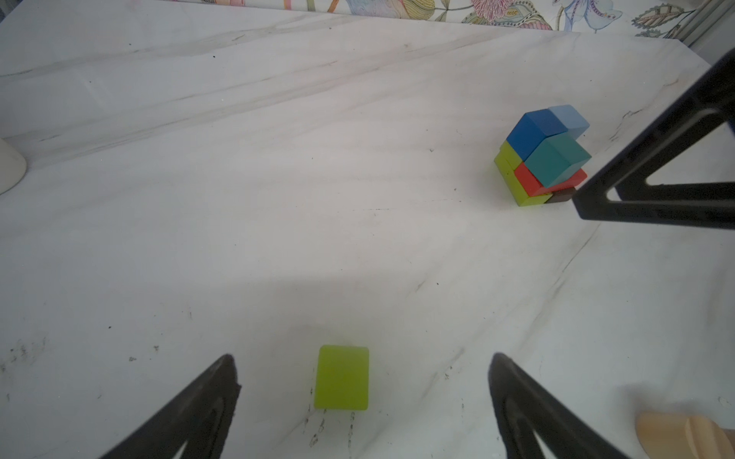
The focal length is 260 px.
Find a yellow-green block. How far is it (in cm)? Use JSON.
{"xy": [343, 367], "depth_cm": 15.0}
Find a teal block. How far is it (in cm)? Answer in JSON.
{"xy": [557, 158], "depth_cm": 22.1}
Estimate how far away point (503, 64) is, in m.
0.399
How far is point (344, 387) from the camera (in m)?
0.145
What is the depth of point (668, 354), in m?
0.207
